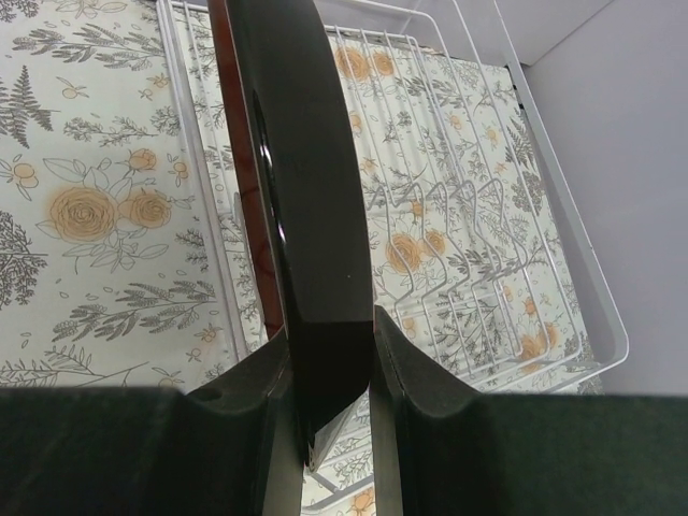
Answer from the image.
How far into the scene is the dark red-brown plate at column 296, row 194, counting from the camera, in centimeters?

Along the camera's viewing axis, the dark red-brown plate at column 296, row 194 is 10.3 cm out.

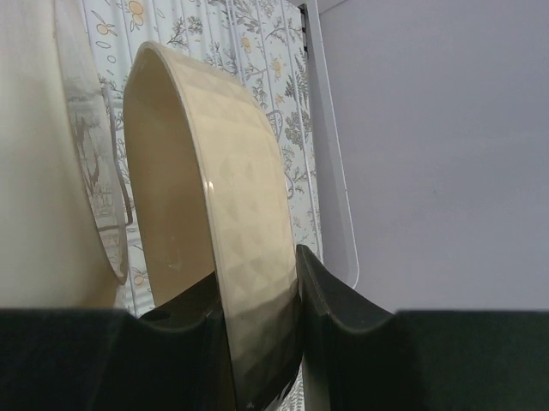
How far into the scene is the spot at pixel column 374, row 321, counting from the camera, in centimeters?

Along the camera's viewing axis, the spot at pixel column 374, row 321 is 7.0 cm out.

